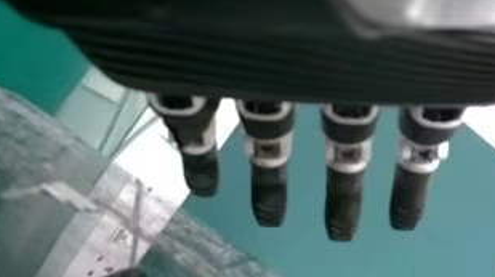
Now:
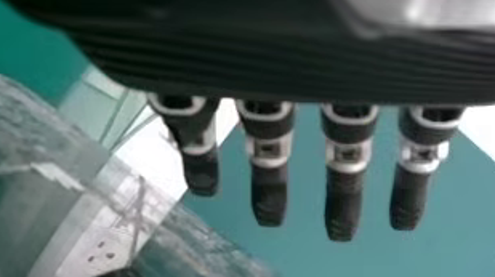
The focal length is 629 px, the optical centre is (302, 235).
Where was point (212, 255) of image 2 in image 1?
[230, 270]
